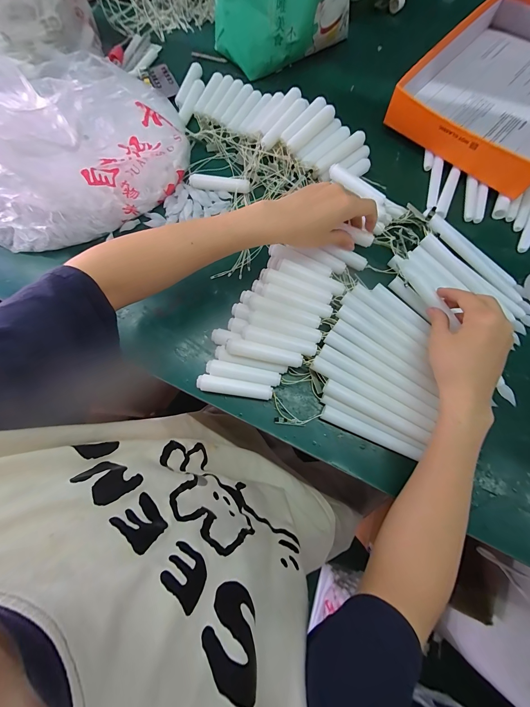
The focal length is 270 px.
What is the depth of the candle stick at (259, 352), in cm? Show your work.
Edge pixels: (225, 344), (302, 360)
Real span ~ 9.4 cm
Span in the image = sqrt((302 - 225)**2 + (360 - 344)**2) = 79 px
Depth = focal length * real span / span in the image = 270 * 9.4 / 79 = 32.1 cm
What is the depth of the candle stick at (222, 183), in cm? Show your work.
Edge pixels: (188, 180), (250, 187)
Real span ~ 9.5 cm
Span in the image = sqrt((250 - 188)**2 + (187 - 180)**2) = 62 px
Depth = focal length * real span / span in the image = 270 * 9.5 / 62 = 41.4 cm
